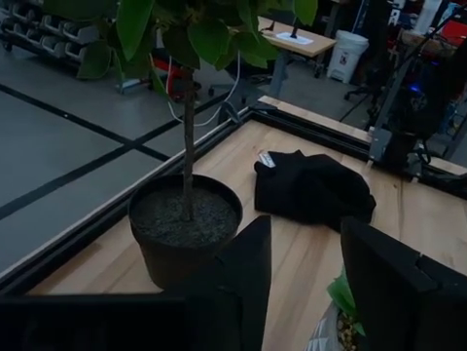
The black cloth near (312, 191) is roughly 4.9 in across.
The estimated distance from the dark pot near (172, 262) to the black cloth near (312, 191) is 10.1 in.
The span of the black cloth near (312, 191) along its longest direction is 8.4 in.
